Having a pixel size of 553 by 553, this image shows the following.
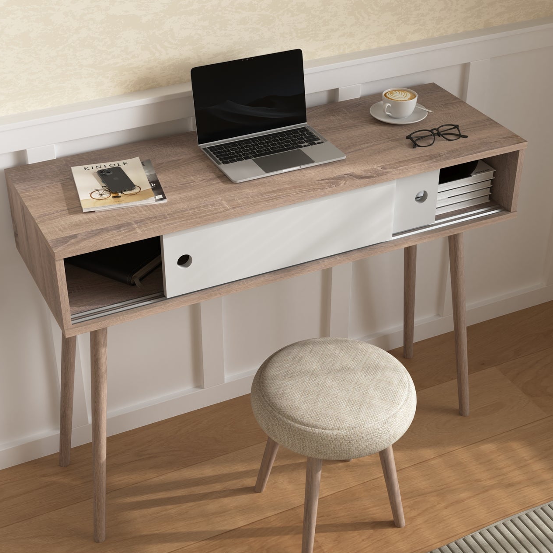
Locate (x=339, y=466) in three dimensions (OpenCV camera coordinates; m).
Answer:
(0.16, 0.48, 2.04)

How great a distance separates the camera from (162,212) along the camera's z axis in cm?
150

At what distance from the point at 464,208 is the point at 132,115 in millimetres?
761

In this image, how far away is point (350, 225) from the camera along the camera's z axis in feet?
5.41

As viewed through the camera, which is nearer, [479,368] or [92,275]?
[92,275]

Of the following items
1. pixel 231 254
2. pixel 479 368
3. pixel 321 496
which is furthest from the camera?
pixel 479 368

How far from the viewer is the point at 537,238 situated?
2477 mm

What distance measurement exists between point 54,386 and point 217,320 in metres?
0.44

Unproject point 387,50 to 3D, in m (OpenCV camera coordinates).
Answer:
(0.27, -0.54, 1.95)

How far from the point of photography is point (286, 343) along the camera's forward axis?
2.23m

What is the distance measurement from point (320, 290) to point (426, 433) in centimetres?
47

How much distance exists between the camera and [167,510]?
191 cm

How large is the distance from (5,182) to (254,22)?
64 cm

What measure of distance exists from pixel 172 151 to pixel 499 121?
37.3 inches

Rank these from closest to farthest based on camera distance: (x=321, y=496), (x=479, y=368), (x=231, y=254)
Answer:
(x=231, y=254)
(x=321, y=496)
(x=479, y=368)

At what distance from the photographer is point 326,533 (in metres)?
1.85

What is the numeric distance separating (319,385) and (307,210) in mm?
355

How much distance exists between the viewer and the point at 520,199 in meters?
2.36

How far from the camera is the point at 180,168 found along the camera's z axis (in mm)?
1658

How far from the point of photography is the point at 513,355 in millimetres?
2385

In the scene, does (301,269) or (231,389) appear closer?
(301,269)

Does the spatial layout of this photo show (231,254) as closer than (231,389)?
Yes

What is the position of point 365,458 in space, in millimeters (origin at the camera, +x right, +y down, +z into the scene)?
(226, 461, 2047)
